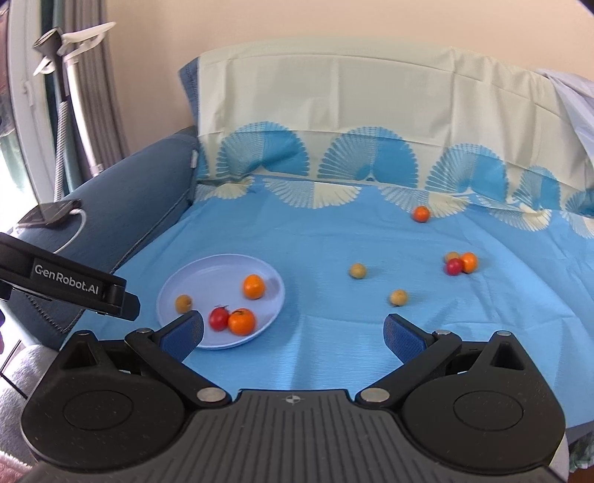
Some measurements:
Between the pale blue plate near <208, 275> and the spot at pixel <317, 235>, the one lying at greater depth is the spot at pixel <317, 235>.
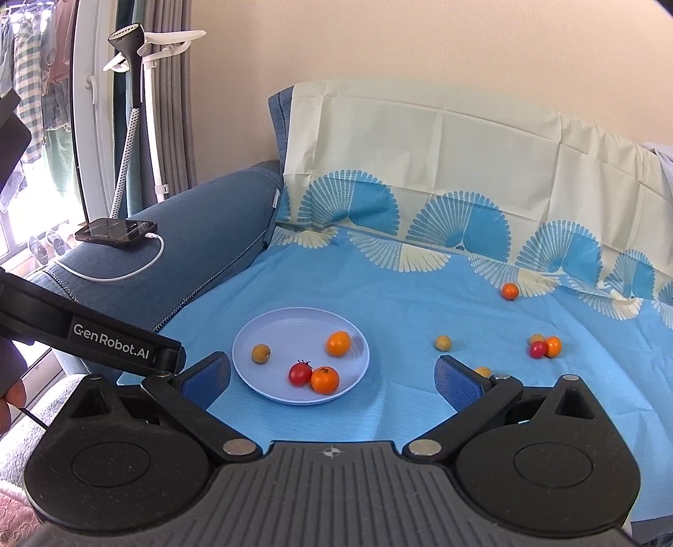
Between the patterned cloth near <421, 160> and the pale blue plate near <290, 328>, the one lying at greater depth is the patterned cloth.
